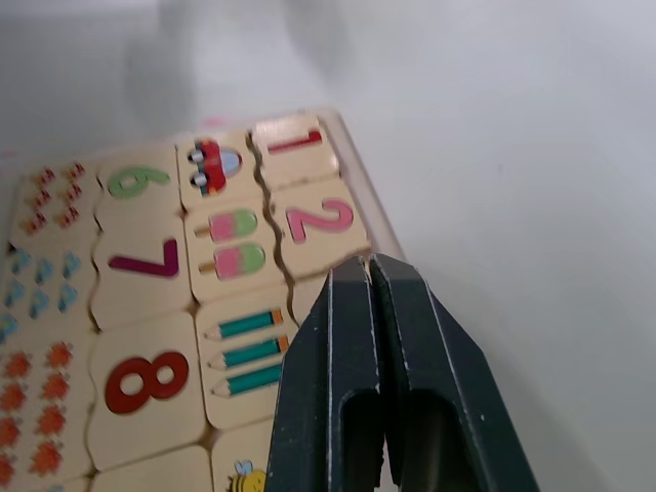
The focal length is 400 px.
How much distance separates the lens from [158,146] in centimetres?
15.7

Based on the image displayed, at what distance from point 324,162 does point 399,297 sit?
86mm

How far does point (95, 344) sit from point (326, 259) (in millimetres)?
70

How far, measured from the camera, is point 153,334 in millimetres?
112

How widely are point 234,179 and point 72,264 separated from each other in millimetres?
59

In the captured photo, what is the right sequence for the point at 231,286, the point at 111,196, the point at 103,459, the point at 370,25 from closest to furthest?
1. the point at 103,459
2. the point at 231,286
3. the point at 111,196
4. the point at 370,25

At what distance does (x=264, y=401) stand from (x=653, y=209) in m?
0.14

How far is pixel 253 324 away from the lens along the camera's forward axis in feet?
0.37

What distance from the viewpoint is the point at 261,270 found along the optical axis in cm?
12.3

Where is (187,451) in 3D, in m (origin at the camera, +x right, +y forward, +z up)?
(-0.034, 0.095, -0.050)

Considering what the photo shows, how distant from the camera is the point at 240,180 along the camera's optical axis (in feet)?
0.47

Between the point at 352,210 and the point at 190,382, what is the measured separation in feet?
0.24

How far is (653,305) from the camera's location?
115 mm

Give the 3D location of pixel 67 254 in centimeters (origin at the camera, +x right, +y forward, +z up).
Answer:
(-8.4, 12.8, -0.4)

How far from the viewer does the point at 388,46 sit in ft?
0.63

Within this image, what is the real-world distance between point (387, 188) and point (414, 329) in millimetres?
84

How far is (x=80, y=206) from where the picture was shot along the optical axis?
139mm

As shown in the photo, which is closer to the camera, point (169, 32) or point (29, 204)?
point (29, 204)

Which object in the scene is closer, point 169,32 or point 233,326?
point 233,326

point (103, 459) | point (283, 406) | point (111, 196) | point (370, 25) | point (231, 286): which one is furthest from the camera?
point (370, 25)

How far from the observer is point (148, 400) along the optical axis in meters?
0.10

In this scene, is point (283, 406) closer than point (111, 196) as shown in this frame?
Yes

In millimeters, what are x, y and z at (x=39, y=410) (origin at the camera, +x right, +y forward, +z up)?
(-74, 101, -43)
